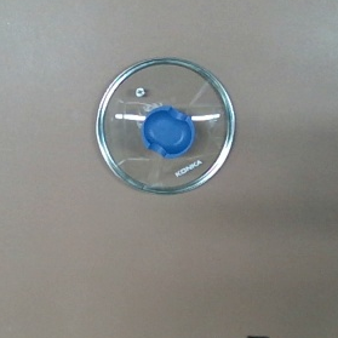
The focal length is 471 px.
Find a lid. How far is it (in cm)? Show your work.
Position in the image: (167, 124)
Endpoints: (97, 125), (234, 125)
Span in pixels = 234 − 97 = 137 px
True span ≈ 17.3 cm
Depth = focal length × true span / span in pixels = 471 × 17.3 / 137 = 59.5 cm
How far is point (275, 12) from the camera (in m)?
0.568
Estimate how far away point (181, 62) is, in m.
0.579
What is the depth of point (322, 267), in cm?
63.7
